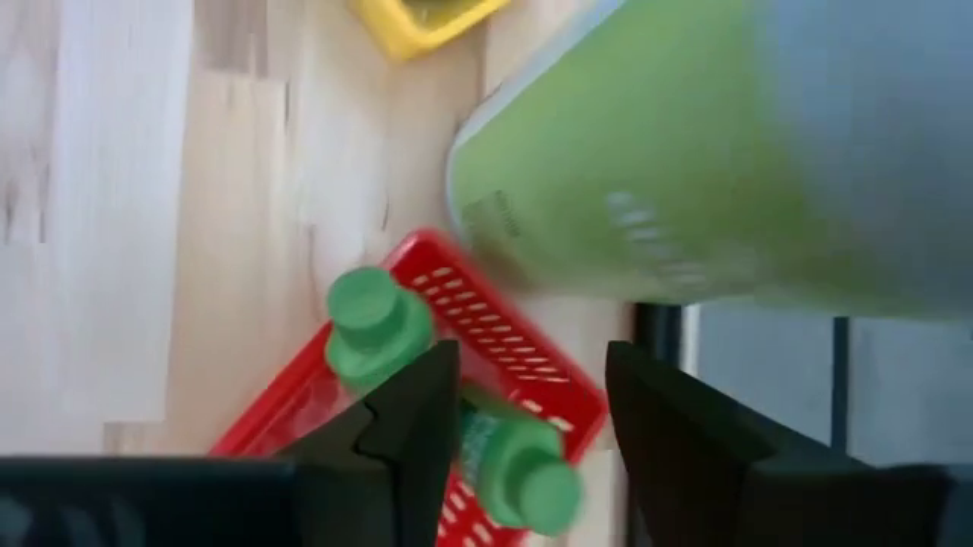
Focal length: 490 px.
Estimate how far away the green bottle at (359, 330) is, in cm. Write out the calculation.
Actual span: about 3.3 cm
Endpoints: (326, 355), (413, 291)
Apparent span = sqrt((413 - 326)^2 + (355 - 291)^2) = 108 px
Distance from the camera = focal length * actual span / apparent span = 490 * 3.3 / 108 = 15.0 cm
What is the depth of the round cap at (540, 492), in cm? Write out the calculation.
Actual span: about 2.0 cm
Endpoints: (518, 484), (578, 506)
Apparent span = sqrt((578 - 518)^2 + (506 - 484)^2) = 64 px
Distance from the camera = focal length * actual span / apparent span = 490 * 2.0 / 64 = 15.3 cm
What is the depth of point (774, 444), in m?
0.06
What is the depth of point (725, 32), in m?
0.08
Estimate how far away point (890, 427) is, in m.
1.53
